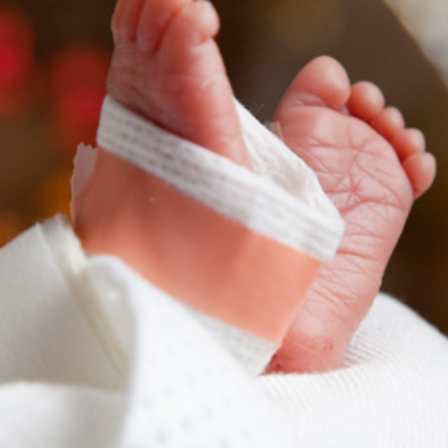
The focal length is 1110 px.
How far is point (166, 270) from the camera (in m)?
0.235
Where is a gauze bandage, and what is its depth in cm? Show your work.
Pixel: (208, 220)
Edges: (78, 159), (316, 270)
Apparent size = √((316 - 78)² + (270 - 159)²) = 263 px
Real size ≈ 5.6 cm
Depth = focal length · real size / apparent size = 1110 · 5.6 / 263 = 23.6 cm
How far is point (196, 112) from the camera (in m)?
0.234
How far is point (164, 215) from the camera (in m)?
0.235
